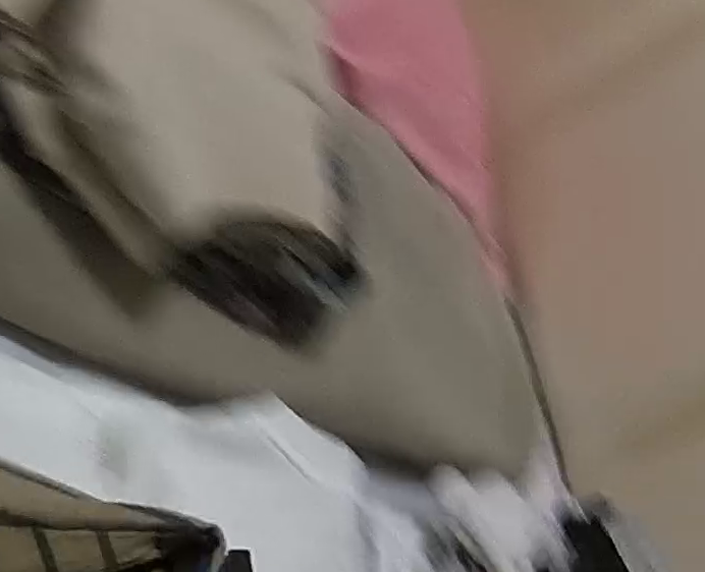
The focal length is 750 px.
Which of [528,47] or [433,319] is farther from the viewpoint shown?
[528,47]

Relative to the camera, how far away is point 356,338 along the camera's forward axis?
0.451 metres

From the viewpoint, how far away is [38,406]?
0.865ft

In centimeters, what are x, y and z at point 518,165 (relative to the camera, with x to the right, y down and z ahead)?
(21.6, -15.8, 97.1)

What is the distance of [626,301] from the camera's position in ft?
2.647

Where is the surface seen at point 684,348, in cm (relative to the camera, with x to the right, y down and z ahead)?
(34.7, 5.5, 74.3)

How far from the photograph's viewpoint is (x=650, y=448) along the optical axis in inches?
28.65

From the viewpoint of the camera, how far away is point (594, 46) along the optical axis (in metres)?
0.957

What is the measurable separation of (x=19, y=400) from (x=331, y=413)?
0.204m

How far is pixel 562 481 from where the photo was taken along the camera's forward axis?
77.3cm

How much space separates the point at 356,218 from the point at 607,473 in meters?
0.433

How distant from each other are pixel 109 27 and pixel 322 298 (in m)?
0.183

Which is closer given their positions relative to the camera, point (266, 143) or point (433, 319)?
point (266, 143)

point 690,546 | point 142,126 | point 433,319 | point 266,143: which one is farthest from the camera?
point 690,546

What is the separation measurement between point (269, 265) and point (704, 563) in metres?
0.530

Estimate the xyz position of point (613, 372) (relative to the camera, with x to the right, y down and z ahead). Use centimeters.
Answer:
(28.2, 8.5, 78.7)

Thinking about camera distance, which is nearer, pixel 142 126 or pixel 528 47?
pixel 142 126

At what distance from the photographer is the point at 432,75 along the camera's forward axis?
2.508ft

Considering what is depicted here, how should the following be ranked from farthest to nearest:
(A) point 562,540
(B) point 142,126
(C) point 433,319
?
(C) point 433,319, (A) point 562,540, (B) point 142,126

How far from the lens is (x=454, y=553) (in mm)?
439

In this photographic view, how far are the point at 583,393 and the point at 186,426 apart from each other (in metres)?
0.587

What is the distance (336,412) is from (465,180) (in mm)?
424

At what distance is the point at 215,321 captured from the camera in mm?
385
